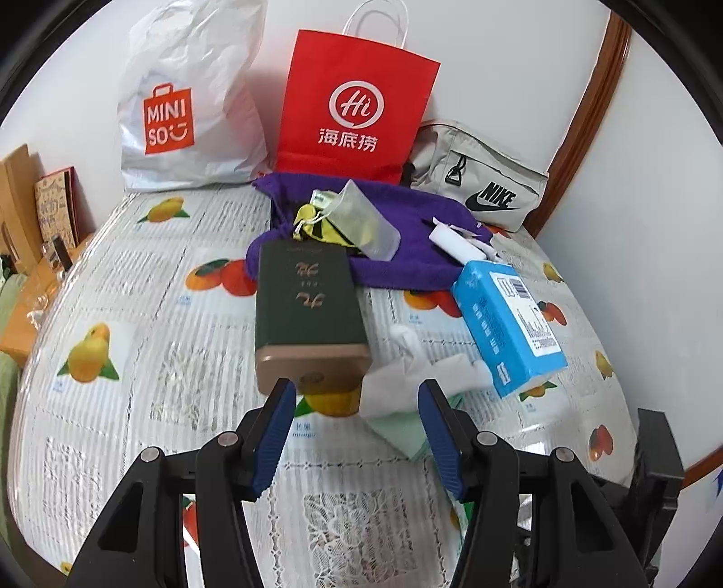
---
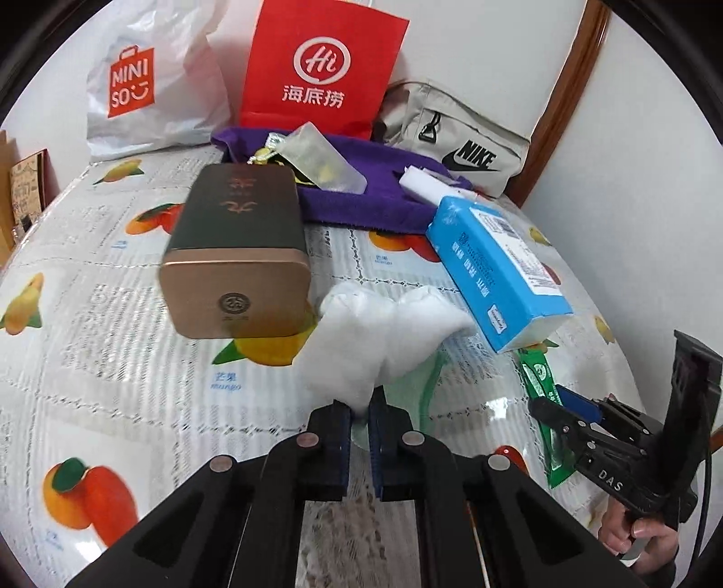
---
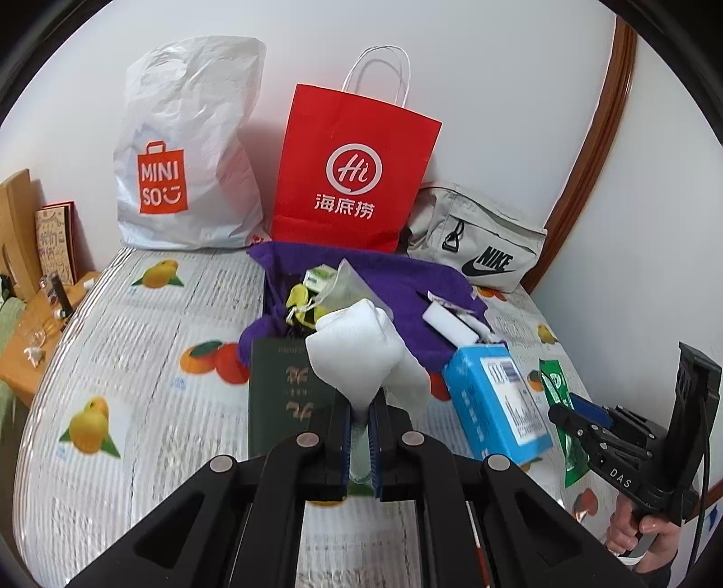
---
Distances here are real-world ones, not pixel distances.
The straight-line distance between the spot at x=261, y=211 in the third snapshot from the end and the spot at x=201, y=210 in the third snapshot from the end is 9.1 cm.
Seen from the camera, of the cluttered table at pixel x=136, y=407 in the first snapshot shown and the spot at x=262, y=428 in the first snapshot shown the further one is the cluttered table at pixel x=136, y=407 in the first snapshot shown.
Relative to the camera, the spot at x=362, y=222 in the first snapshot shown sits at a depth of 32.6 cm.
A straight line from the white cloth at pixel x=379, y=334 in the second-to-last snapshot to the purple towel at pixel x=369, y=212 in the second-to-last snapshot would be 18.3 cm long.
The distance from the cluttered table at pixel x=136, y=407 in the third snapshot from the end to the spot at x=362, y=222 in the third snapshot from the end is 31.0 cm.
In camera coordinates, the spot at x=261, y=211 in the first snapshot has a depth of 35.8 cm.
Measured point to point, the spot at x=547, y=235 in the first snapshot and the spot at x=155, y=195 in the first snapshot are 96.4 cm apart.
